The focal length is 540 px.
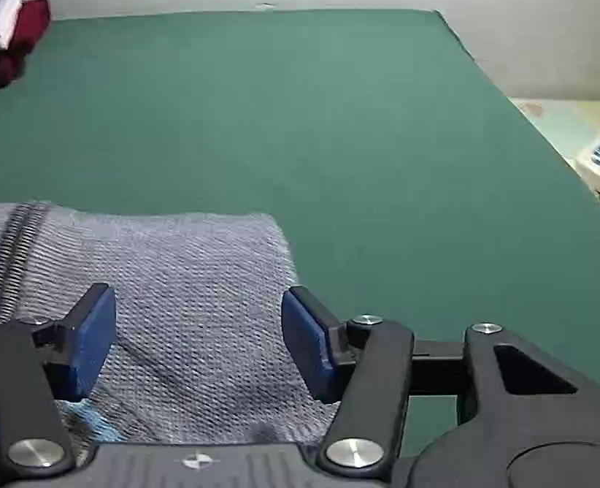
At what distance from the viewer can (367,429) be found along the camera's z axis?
0.068 metres

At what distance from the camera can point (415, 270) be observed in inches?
12.28

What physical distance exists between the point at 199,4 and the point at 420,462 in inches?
26.72

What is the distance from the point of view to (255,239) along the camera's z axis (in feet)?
0.772

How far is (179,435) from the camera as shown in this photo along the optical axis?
0.178 m

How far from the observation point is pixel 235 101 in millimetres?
450

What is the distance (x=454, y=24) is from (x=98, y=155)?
0.561 meters

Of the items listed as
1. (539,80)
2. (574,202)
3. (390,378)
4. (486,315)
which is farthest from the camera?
(539,80)

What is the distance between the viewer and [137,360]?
0.196 metres

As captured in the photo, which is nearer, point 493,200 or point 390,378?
point 390,378

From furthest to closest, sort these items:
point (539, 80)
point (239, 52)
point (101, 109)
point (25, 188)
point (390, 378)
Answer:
point (539, 80) → point (239, 52) → point (101, 109) → point (25, 188) → point (390, 378)

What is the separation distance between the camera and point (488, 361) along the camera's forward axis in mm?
84

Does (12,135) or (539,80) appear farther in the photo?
(539,80)

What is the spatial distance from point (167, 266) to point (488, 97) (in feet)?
1.293

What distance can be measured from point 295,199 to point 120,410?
0.669ft

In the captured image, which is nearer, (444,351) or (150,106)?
(444,351)

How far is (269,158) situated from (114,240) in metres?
0.178

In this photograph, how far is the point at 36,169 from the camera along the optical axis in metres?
0.356

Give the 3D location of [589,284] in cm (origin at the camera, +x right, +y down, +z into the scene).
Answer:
(18.4, 3.1, 31.1)

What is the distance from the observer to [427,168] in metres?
0.395

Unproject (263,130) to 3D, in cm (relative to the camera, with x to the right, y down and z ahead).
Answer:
(-2.8, -8.8, 41.8)

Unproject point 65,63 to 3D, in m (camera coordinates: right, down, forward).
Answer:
(-0.237, -0.182, 0.495)
